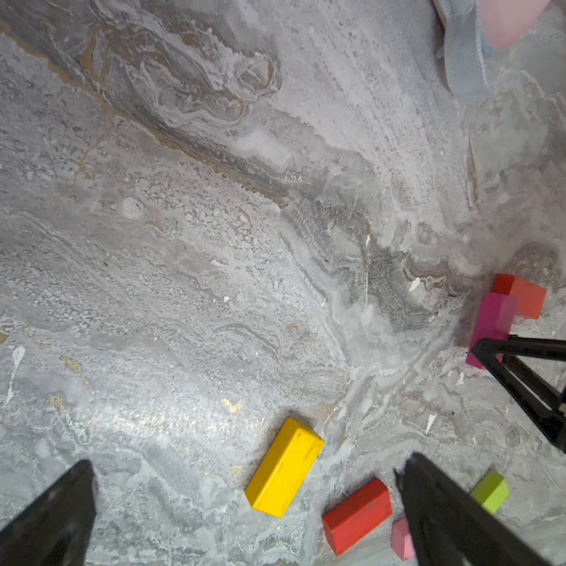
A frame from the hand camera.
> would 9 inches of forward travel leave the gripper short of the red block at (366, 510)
no
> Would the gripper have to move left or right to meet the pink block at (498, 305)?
right
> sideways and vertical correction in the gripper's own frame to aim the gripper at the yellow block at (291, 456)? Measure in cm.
2.8 centimetres to the right; 10.4 centimetres down
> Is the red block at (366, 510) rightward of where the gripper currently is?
yes
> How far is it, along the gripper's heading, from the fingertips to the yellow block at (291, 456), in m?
0.082 metres
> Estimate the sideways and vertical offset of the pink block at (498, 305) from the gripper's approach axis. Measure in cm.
20.6 centimetres to the right; 4.1 centimetres down
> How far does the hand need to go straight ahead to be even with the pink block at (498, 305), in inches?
6.5 inches
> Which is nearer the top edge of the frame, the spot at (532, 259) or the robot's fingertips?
the spot at (532, 259)
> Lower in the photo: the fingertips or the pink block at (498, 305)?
the fingertips
